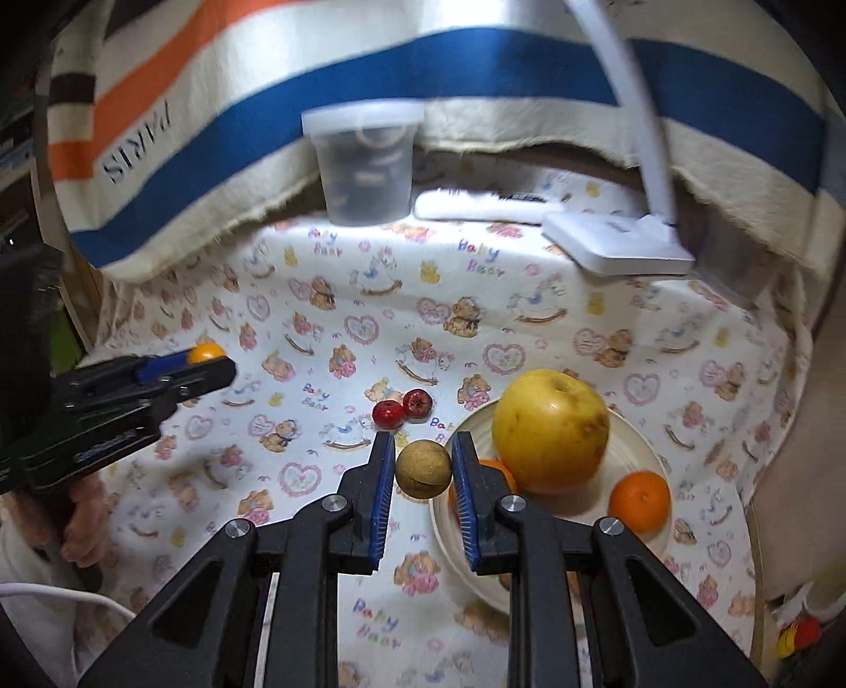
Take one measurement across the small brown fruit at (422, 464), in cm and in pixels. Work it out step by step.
Real size ≈ 2.4 cm
Edge pixels: (420, 439), (426, 500)
Size in the image = √((426 − 420)² + (500 − 439)²) = 61 px
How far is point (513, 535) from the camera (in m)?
0.07
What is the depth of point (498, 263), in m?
0.23
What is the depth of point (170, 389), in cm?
12.7
